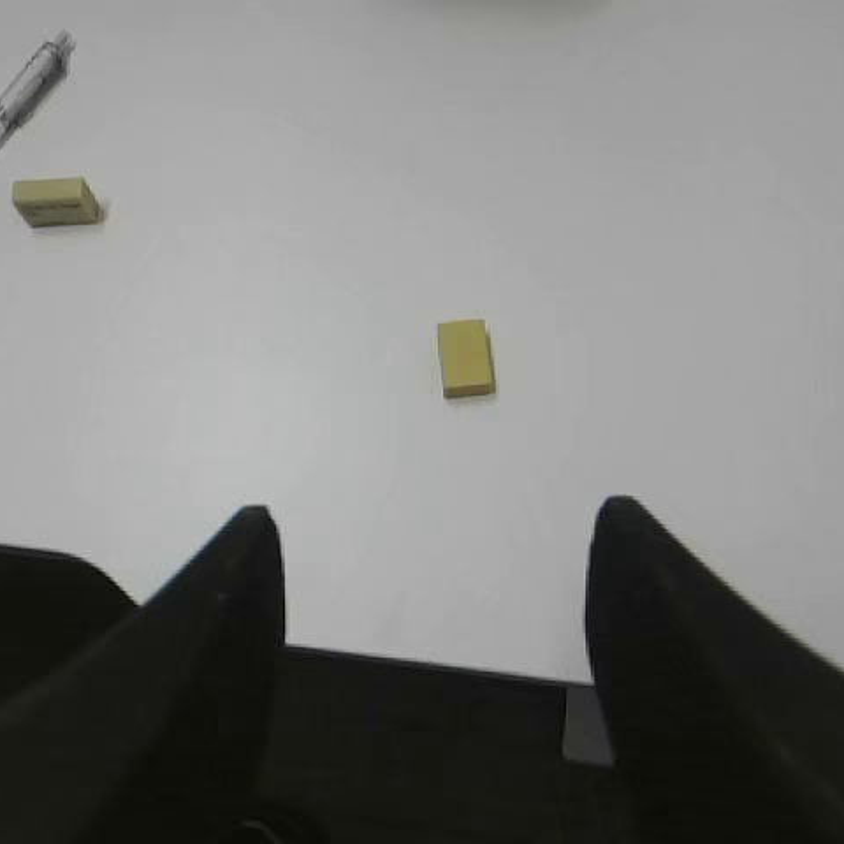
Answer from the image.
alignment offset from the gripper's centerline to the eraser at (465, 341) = right by 1.6 cm and down by 6.2 cm
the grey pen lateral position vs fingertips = left by 19.1 cm
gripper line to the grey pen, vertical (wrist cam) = up by 4.0 cm
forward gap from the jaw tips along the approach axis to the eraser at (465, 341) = 24.7 cm
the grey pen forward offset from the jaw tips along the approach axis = 37.5 cm
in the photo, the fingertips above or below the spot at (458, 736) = above
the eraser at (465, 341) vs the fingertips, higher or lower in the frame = higher
